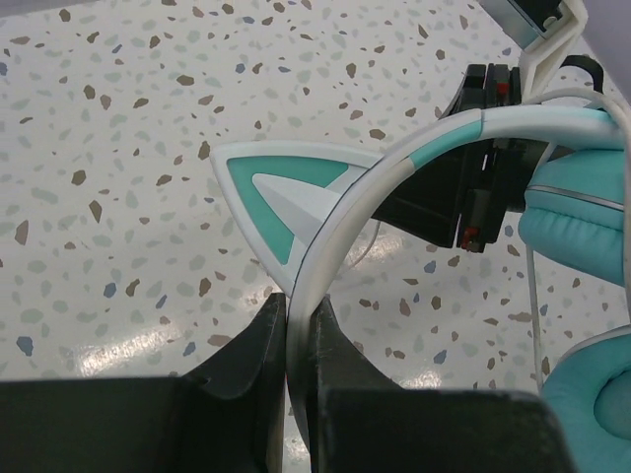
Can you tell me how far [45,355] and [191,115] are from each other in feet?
0.993

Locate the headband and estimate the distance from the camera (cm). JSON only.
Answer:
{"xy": [394, 172], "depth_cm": 11.2}

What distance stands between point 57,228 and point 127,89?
0.187 metres

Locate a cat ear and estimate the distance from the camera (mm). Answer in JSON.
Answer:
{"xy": [281, 197], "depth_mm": 118}

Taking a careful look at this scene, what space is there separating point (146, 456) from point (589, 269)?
13.3 centimetres

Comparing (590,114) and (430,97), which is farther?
(430,97)

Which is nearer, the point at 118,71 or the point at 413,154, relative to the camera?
the point at 413,154

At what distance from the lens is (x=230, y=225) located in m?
0.436

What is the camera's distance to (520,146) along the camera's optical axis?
18.9cm

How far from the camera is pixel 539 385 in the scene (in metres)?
0.430

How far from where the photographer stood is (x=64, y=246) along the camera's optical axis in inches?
15.85

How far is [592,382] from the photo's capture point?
0.149m

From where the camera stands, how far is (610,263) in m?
0.114

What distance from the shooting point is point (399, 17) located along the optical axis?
1.852 feet

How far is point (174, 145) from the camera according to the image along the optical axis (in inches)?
17.87

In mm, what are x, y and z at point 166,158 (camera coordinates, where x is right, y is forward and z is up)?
(-182, 448, 95)

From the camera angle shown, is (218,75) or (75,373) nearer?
(75,373)

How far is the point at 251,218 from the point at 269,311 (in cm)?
2.9

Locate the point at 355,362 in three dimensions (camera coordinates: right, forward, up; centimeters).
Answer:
(0.7, 8.0, -2.6)
